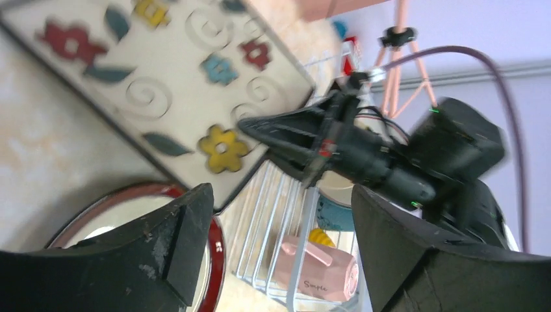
depth of the surface at (64, 87)
Answer:
Looking through the camera, the surface at (64, 87) is about 0.221 m away.
How far apart, point to point, are the surface at (64, 87) and the surface at (460, 91)?
Answer:
Taking depth into account, the surface at (64, 87) and the surface at (460, 91) are 1.037 m apart.
How far into the scene is the surface at (220, 71), counting from the camera?
Answer:
The surface at (220, 71) sits 0.285 m from the camera.
